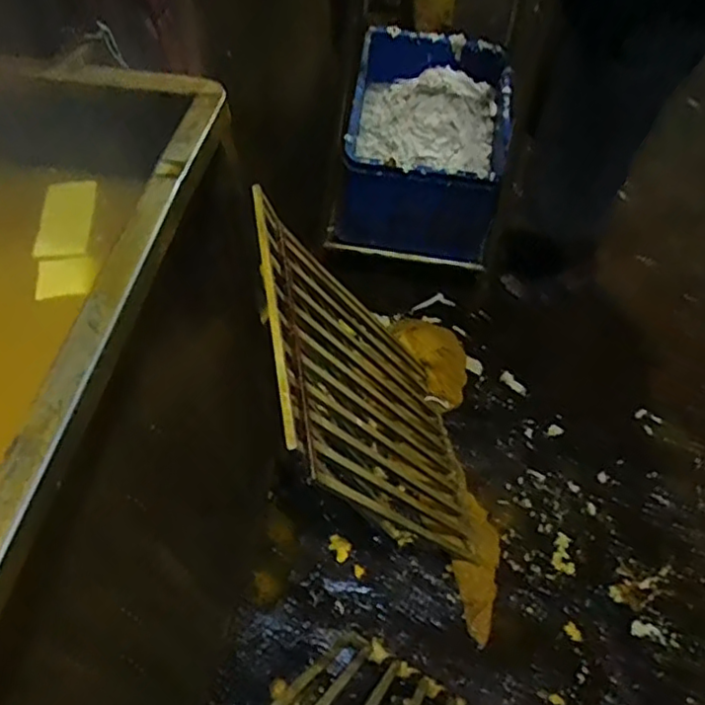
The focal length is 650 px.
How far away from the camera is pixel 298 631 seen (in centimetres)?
125.1

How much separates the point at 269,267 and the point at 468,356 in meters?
0.721

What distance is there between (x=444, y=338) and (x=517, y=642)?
2.188 feet

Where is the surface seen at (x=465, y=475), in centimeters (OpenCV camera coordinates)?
(24.5, 26.6, 141.8)

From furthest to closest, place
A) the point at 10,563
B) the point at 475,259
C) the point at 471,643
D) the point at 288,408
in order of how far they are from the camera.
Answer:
the point at 475,259, the point at 471,643, the point at 288,408, the point at 10,563

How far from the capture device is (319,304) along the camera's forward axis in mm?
1124

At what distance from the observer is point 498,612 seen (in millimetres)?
1284

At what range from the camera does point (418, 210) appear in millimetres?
1477

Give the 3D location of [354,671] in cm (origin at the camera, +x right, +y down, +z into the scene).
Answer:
(0.5, 59.0, 120.9)

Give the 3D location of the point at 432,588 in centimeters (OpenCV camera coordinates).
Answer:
(16.1, 47.2, 130.8)

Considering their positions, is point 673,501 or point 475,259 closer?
point 673,501

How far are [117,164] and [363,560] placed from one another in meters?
0.912

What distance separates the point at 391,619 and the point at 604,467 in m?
0.570

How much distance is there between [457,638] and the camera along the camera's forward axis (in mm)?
1261

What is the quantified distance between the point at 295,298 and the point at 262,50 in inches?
26.16

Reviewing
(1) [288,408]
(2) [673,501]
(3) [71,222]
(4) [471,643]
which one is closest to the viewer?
(3) [71,222]

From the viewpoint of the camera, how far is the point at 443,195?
1412 millimetres

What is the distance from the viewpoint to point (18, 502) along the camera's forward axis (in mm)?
424

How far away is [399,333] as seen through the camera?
57.90 inches

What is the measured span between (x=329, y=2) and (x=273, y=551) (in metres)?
1.106

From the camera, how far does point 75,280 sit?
2.253ft

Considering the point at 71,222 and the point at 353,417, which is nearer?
the point at 71,222

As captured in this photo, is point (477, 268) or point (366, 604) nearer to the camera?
point (366, 604)
